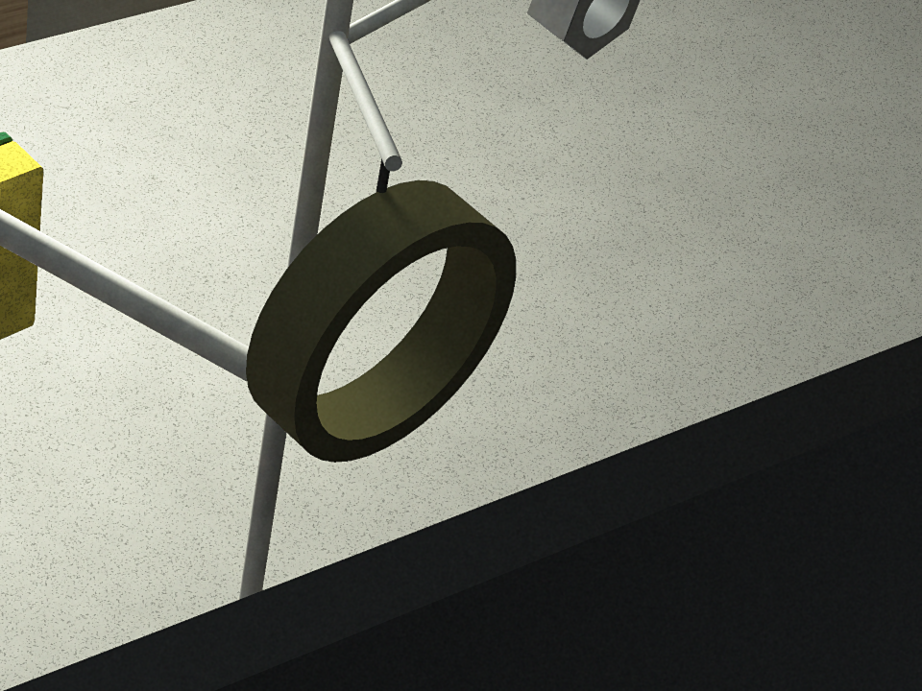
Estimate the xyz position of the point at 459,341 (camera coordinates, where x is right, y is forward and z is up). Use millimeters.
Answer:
(0, 866, 1)

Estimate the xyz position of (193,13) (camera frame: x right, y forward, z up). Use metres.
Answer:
(-0.163, 1.588, 0.203)

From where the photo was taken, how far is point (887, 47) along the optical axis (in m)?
1.68

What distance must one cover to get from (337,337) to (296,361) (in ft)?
0.05

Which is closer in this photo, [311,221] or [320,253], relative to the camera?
[320,253]

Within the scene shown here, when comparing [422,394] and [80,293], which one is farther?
[80,293]

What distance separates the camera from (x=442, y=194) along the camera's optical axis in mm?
822

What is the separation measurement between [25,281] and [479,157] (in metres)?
0.52

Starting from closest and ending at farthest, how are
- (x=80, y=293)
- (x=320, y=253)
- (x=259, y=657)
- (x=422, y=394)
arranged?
1. (x=259, y=657)
2. (x=320, y=253)
3. (x=422, y=394)
4. (x=80, y=293)

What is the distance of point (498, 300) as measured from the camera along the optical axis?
2.805 feet

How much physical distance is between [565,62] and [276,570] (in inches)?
18.52

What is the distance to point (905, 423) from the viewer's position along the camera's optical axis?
661 millimetres

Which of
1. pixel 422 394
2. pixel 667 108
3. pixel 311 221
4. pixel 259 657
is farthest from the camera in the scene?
pixel 667 108

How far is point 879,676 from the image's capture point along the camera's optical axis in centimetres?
75.8

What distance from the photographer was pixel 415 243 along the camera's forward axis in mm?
797

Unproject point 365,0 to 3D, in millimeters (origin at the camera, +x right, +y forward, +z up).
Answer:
(-60, 1626, 216)

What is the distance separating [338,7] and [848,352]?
0.66 meters

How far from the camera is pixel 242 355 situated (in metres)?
0.98

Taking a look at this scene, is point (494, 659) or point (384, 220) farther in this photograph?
point (384, 220)

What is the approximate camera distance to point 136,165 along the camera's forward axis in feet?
4.84

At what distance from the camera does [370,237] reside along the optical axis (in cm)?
79.7

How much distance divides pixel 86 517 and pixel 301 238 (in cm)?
38.8

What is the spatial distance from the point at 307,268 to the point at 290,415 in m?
0.05
